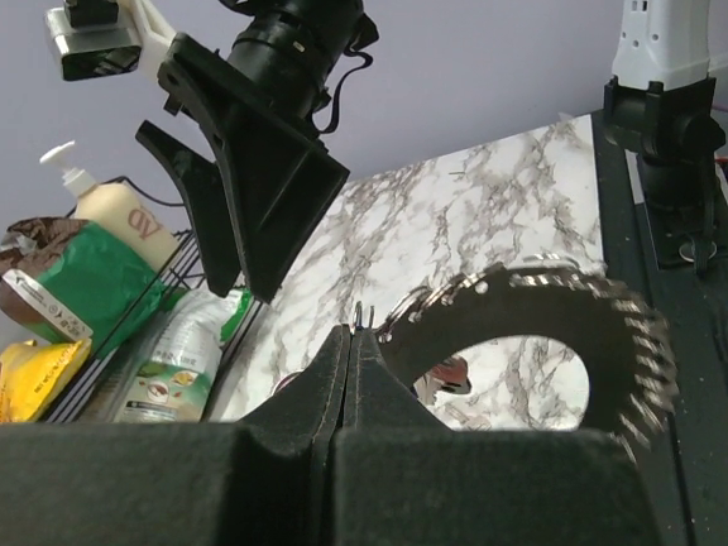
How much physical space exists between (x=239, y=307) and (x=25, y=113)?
16.94 inches

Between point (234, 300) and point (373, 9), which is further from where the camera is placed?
point (373, 9)

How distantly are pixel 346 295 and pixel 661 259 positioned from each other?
0.378m

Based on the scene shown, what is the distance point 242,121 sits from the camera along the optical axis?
239 millimetres

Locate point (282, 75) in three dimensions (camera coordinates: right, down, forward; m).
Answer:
(-0.046, -0.112, 0.282)

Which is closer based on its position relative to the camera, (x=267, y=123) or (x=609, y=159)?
(x=267, y=123)

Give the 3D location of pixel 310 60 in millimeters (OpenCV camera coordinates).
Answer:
(-32, -125, 292)

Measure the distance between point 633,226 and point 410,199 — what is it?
34.7cm

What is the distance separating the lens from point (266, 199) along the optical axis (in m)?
0.250

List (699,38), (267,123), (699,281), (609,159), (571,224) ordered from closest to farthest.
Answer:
(267,123) → (699,38) → (699,281) → (571,224) → (609,159)

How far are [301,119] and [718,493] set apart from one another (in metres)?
0.361

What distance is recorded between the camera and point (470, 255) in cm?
61.6

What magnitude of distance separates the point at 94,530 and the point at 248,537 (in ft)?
0.051

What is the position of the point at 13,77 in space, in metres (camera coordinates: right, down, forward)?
(-0.502, -0.279, 0.714)

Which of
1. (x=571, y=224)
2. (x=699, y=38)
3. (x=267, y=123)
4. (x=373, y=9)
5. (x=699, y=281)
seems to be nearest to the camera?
(x=267, y=123)

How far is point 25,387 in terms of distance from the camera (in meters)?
0.484

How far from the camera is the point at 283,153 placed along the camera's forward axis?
0.249 metres

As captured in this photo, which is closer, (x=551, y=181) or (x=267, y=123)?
(x=267, y=123)

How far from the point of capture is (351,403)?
3.46 inches

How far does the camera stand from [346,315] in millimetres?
649

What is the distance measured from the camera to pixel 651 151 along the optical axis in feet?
1.439

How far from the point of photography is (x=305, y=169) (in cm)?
25.3

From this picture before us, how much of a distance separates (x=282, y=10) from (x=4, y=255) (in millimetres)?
418
